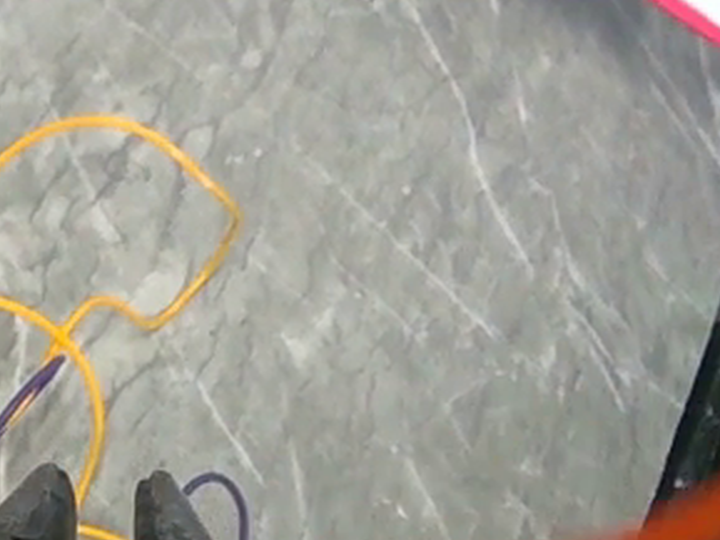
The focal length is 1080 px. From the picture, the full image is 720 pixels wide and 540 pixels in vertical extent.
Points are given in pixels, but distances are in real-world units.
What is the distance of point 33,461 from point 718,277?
30.0cm

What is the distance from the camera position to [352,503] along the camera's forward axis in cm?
28.9

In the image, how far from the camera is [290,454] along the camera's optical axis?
281 mm

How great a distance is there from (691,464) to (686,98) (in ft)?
0.539

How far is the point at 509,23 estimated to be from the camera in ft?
1.373

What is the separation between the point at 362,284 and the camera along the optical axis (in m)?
0.321

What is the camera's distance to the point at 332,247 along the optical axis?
0.319 m

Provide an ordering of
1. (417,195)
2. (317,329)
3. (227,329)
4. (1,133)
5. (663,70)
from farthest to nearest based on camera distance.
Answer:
1. (663,70)
2. (417,195)
3. (317,329)
4. (227,329)
5. (1,133)

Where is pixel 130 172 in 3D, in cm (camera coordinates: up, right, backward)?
(2.6, -6.1, -28.1)

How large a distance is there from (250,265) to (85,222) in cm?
5.0

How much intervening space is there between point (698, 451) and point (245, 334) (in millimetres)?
188

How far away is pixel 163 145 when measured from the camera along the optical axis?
29.1 cm

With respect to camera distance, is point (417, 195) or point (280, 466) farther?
point (417, 195)

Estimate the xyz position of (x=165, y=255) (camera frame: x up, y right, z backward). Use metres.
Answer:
(0.004, -0.051, -0.278)

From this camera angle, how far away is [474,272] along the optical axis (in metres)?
0.355

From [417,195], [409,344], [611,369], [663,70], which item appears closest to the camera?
[409,344]

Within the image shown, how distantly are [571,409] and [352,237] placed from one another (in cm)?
9.6

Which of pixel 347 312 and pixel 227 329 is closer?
pixel 227 329

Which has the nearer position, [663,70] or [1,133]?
[1,133]

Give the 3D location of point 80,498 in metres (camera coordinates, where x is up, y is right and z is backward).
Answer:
(-0.052, -0.063, -0.235)

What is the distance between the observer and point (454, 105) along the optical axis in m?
0.380

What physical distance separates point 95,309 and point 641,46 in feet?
0.963

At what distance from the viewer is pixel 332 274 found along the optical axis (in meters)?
0.315
